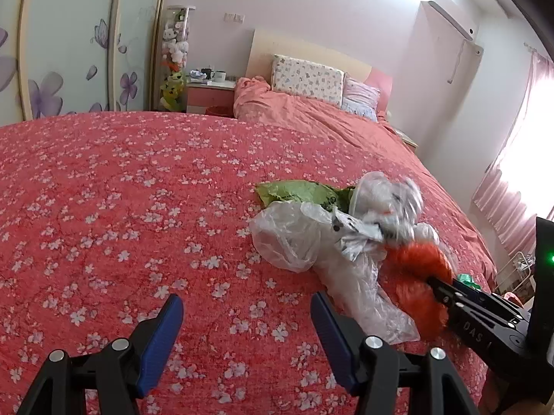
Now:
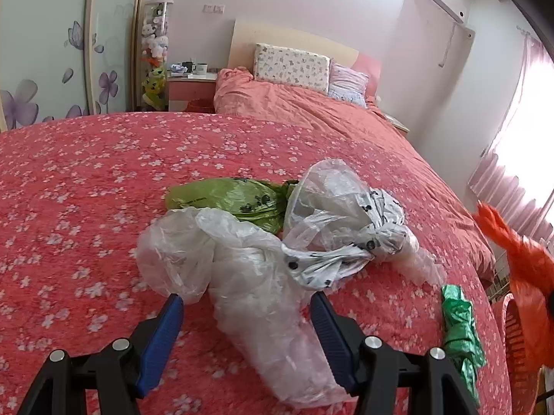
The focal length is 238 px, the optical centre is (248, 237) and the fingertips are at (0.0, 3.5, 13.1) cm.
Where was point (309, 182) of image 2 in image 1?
[363, 189]
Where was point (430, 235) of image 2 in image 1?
[444, 237]
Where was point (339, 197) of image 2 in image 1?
[383, 202]
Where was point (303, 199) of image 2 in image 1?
[360, 201]
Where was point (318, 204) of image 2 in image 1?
[369, 207]
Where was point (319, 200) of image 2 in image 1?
[370, 203]
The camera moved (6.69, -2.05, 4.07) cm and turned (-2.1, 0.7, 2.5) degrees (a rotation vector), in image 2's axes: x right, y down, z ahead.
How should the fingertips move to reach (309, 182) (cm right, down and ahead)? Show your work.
Same point in image 1: (363, 189)
Lens distortion: too large to triangulate
Depth ≈ 18.6 cm
Right of the camera ≈ 5.0 cm
Down from the camera ≈ -4.5 cm
From the fingertips = (right, down, depth) - fingertips = (5.0, -4.5, 18.6) - (0.0, 3.5, 13.1) = (5.0, -8.0, 5.5) cm
Between the fingers? no
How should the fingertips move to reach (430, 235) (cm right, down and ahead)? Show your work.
Same point in image 1: (444, 237)
Lens distortion: too large to triangulate
Depth ≈ 23.8 cm
Right of the camera ≈ 23.3 cm
Down from the camera ≈ -0.3 cm
From the fingertips = (right, down, depth) - fingertips = (23.3, -0.3, 23.8) - (0.0, 3.5, 13.1) = (23.3, -3.8, 10.7) cm
Between the fingers? no
